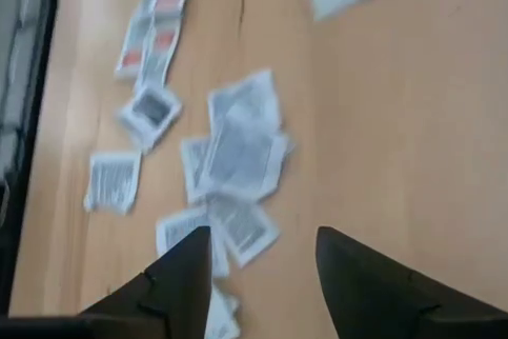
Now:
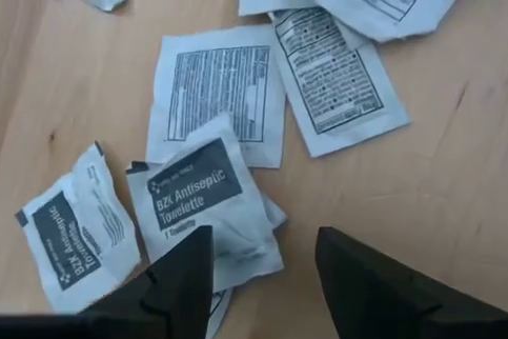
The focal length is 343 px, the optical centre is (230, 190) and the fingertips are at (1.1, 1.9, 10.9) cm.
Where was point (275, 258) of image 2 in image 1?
[236, 329]
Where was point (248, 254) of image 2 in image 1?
[225, 329]
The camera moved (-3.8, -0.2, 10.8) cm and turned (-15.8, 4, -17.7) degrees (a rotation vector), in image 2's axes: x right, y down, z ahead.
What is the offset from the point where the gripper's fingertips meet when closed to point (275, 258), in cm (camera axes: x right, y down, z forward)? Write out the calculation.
Same point in image 1: (236, 329)
Lens distortion: small
Without the rotation = (236, 329) rotated by (15.8, -4, 17.7) degrees = (187, 221)
Shift in x = 187 - 275 = -88 px
Pixels from centre = 187 - 230 = -43 px
Depth = (focal length * move right - pixels from centre * move ahead) / shift = (343 * (-3.8) - (-43) * 10.8) / (-88) = (-1303.4 - (-464.4)) / (-88) = -839 / (-88) = 9.5 cm
Right of the camera = (x - centre x) * depth / focal length = (275 - 230) * 9.5 / 343 = 1.2 cm
Down from the camera = (y - centre y) * depth / focal length = (258 - 190) * 9.5 / 343 = 1.9 cm
Offset = (right, down, depth) - fingertips = (1.2, 1.9, 9.5) - (1.1, 1.9, 10.9) = (0.1, 0.0, -1.4) cm
Between the fingers? yes
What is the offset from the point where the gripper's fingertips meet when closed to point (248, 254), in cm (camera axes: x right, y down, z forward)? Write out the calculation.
Same point in image 1: (225, 329)
Lens distortion: small
Without the rotation = (225, 329) rotated by (15.8, -4, 17.7) degrees = (177, 219)
Shift in x = 177 - 248 = -71 px
Pixels from centre = 177 - 230 = -53 px
Depth = (focal length * move right - pixels from centre * move ahead) / shift = (343 * (-3.8) - (-53) * 10.8) / (-71) = (-1303.4 - (-572.4)) / (-71) = -731 / (-71) = 10.3 cm
Right of the camera = (x - centre x) * depth / focal length = (248 - 230) * 10.3 / 343 = 0.5 cm
Down from the camera = (y - centre y) * depth / focal length = (254 - 190) * 10.3 / 343 = 1.9 cm
Offset = (right, down, depth) - fingertips = (0.5, 1.9, 10.3) - (1.1, 1.9, 10.9) = (-0.6, 0.0, -0.6) cm
Between the fingers? yes
